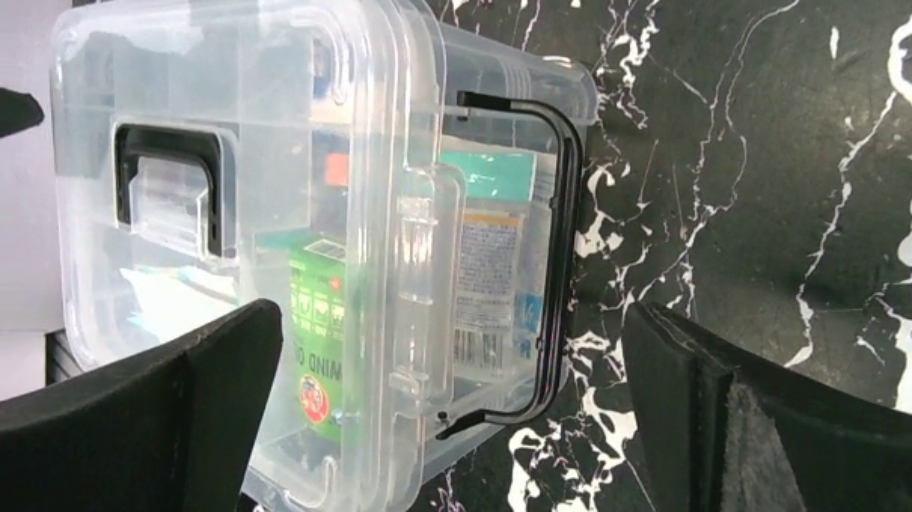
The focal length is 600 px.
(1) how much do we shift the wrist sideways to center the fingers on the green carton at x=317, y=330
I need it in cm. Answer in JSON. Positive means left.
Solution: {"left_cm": 4.1}
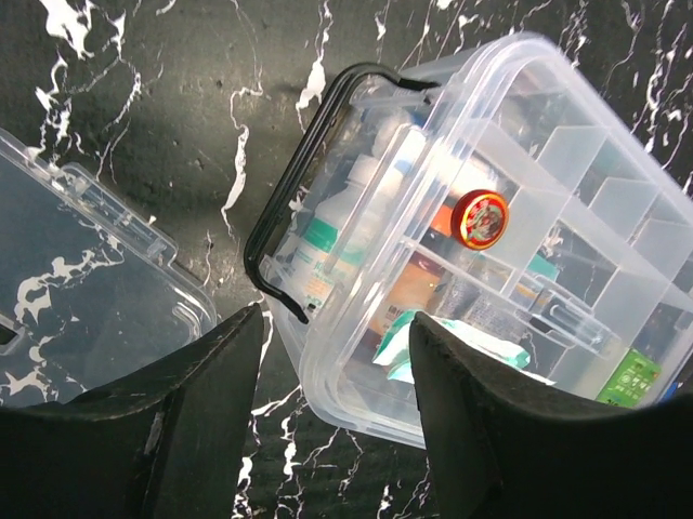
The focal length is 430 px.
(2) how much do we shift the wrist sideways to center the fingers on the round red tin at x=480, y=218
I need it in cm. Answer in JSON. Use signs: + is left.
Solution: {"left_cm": -6.1}
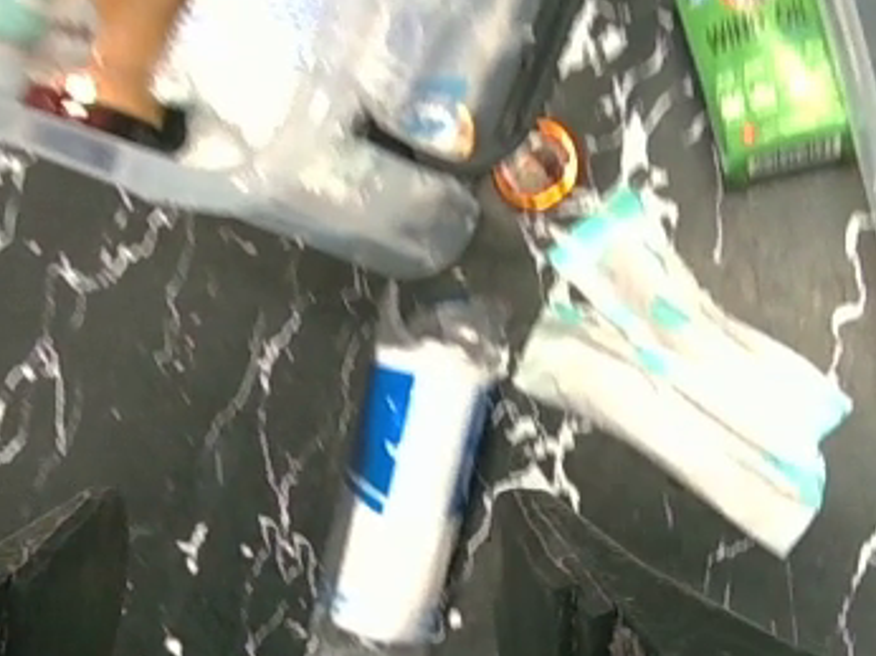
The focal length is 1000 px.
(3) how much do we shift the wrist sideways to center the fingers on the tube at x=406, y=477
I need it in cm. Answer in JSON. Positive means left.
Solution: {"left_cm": -2.1}
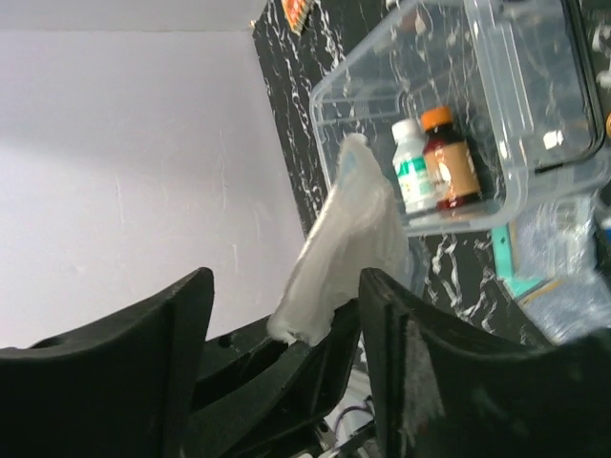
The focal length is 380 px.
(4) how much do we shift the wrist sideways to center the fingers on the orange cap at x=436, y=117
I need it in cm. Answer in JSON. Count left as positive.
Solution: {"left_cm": -14.0}
